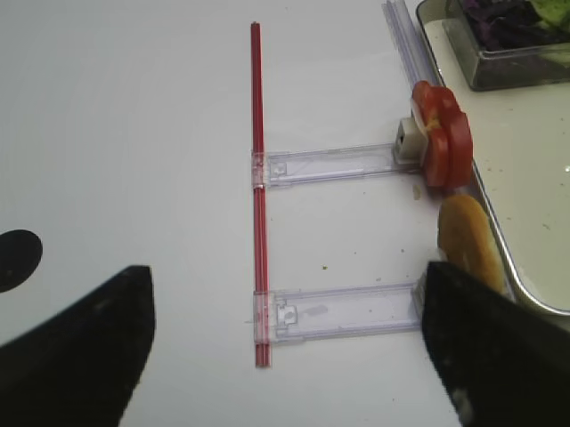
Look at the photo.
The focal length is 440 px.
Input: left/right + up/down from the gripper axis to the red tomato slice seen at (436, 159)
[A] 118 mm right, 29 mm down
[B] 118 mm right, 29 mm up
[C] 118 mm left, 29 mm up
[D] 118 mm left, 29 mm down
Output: A
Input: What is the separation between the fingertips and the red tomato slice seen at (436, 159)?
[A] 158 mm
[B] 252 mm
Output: B
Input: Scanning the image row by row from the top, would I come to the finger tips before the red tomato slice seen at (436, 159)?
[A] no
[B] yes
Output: A
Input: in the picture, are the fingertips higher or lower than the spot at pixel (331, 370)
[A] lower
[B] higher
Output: B
